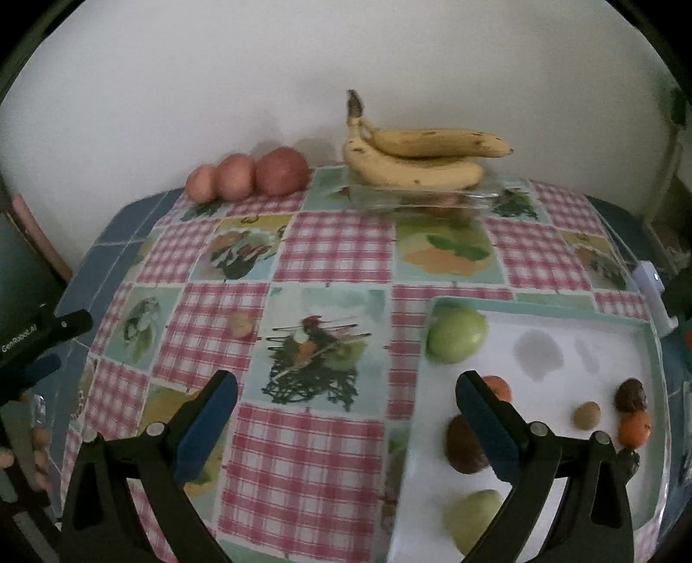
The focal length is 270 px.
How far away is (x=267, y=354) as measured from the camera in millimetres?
232

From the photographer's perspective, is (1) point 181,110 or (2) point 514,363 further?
(1) point 181,110

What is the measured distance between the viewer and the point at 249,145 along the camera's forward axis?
40.3 centimetres

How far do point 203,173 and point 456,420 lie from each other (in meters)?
0.483

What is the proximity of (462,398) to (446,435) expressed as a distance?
97 mm

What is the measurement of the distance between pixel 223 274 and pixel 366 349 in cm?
19.1

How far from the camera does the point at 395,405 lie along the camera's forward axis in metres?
0.194

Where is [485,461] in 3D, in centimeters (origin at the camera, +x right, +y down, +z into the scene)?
(9.3, 10.9, 13.3)

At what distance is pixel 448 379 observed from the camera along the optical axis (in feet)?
0.637

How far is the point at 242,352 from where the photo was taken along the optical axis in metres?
0.236

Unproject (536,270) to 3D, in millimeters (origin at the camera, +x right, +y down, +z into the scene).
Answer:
(215, -31, 239)

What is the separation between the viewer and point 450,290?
24.0 cm

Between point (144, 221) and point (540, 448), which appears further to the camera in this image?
point (144, 221)

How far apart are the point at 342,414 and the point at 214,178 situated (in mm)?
397

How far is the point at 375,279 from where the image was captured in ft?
0.850

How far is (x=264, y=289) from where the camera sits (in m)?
0.272

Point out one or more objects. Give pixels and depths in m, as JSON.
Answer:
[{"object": "desk", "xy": [329, 251], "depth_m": 0.287}]

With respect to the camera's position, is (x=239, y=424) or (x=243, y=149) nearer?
(x=239, y=424)
